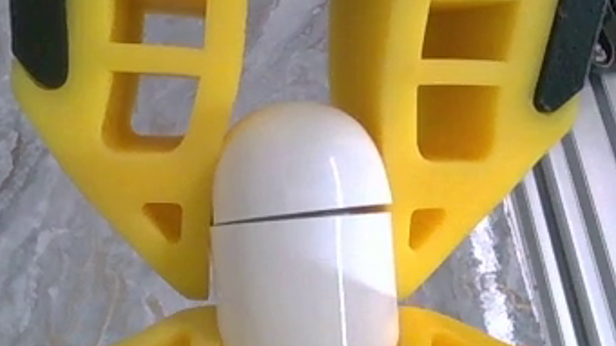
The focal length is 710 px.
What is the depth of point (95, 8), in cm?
7.8
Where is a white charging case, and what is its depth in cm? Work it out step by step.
Pixel: (303, 270)
Opposite edges: (210, 298), (395, 285)
Size in the image = √((395 − 210)² + (298 − 285)²) = 185 px
Actual size ≈ 2.1 cm
Depth = focal length × actual size / size in the image = 710 × 2.1 / 185 = 8.1 cm
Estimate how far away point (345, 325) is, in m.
0.074
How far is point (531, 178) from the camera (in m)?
0.411
